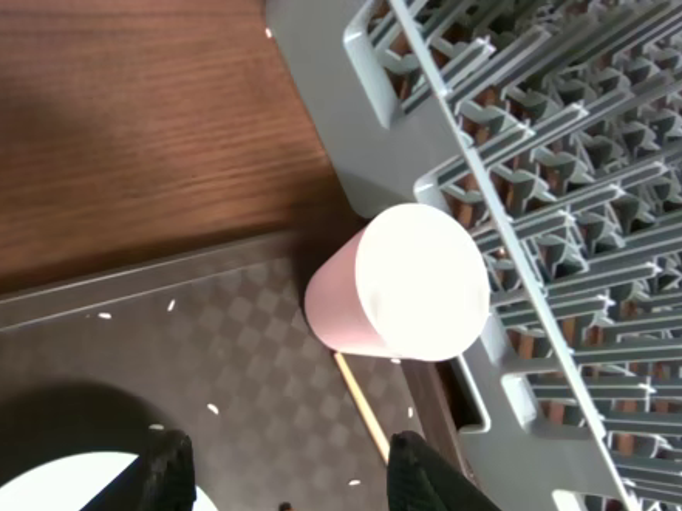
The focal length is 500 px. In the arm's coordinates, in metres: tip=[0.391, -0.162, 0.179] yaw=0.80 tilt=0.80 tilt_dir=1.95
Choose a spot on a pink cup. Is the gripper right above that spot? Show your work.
Pink cup: at (399, 291)
Where the gripper would land: (153, 425)
Gap right in the picture ≈ 0.096 m
Gap up in the picture ≈ 0.063 m
Picture right, in the arm's axes = (cos(yaw), sin(yaw)) = (cos(0.80), sin(0.80)) = (0.697, 0.717)
Picture up, in the arm's axes = (-sin(yaw), cos(yaw)) = (-0.717, 0.697)
Move = gap right * picture right + gap up * picture up = 0.096 * (0.697, 0.717) + 0.063 * (-0.717, 0.697) = (0.022, 0.113) m
Target = tip + move = (0.391, -0.162) + (0.022, 0.113) = (0.413, -0.049) m
Length of the move = sqrt(0.022^2 + 0.113^2) = 0.115 m
Lined up (within 0.02 m)? 0.115 >= 0.02, so no
